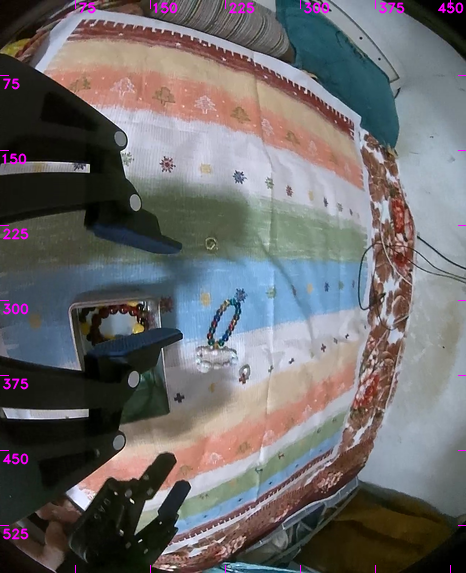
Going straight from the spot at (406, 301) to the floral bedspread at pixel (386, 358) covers 24.0 cm.
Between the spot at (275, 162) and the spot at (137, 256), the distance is 29.2 cm.
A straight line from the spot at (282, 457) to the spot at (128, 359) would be 63.2 cm long.
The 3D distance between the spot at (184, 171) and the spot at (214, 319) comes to 21.5 cm.
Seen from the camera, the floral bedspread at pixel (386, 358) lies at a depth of 66.9 cm.
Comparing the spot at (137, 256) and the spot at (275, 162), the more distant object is the spot at (275, 162).
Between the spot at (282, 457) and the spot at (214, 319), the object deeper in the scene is the spot at (282, 457).
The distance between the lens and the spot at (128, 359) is 7.6 cm.
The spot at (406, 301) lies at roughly 66.4 cm from the camera.
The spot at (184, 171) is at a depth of 26.3 cm.
